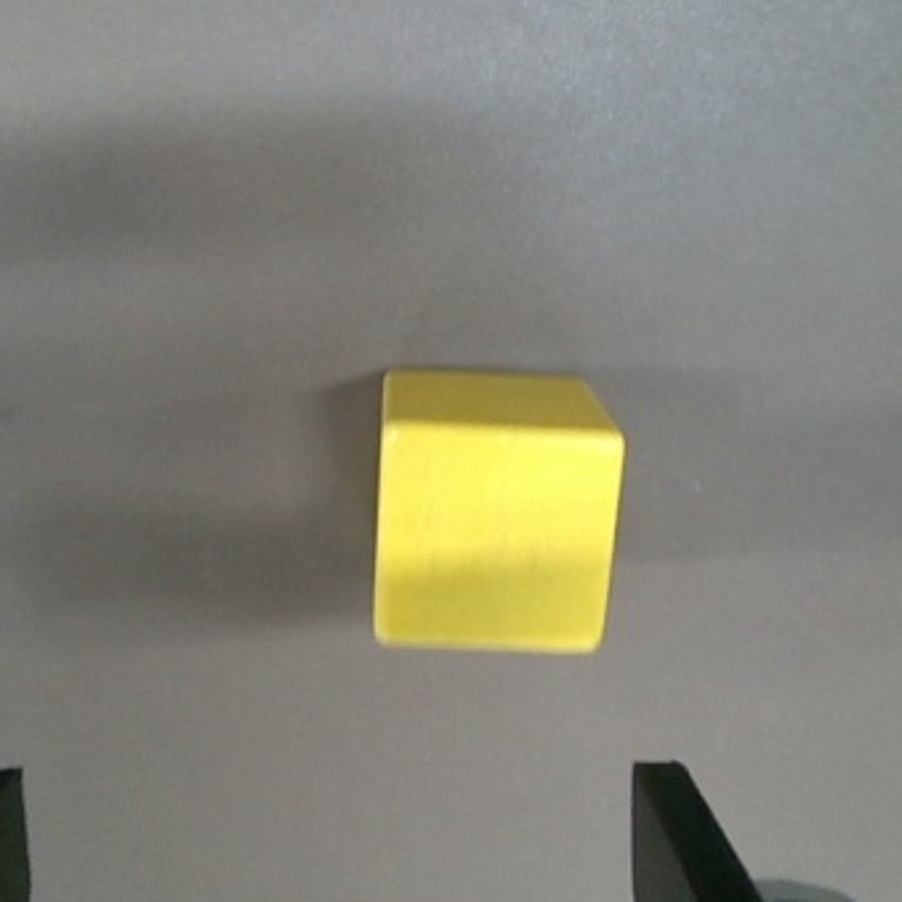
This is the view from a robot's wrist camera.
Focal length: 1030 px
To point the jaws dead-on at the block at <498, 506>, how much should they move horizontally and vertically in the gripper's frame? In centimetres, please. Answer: right by 3.2 cm and up by 3.3 cm
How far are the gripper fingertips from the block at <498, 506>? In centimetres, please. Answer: approx. 7.1 cm
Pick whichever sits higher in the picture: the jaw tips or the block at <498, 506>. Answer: the block at <498, 506>
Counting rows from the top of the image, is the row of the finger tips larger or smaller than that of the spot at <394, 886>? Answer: smaller
